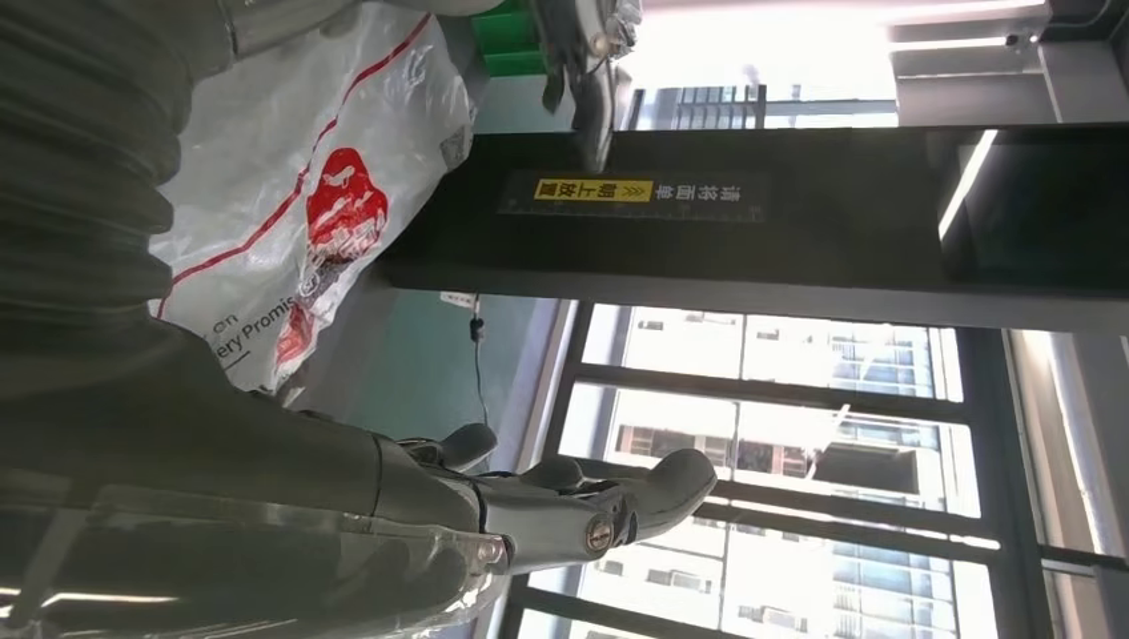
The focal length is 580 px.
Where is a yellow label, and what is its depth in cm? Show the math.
Position in the image: (554, 189)
Opposite edges: (535, 189), (651, 191)
Size in pixels = √((651 − 535)² + (191 − 189)²) = 116 px
Physical size ≈ 9.2 cm
Depth = focal length × physical size ÷ size in pixels = 580 × 9.2 ÷ 116 = 46.0 cm
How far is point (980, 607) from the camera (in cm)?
225.6
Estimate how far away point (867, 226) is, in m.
0.369
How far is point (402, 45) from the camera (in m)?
0.362
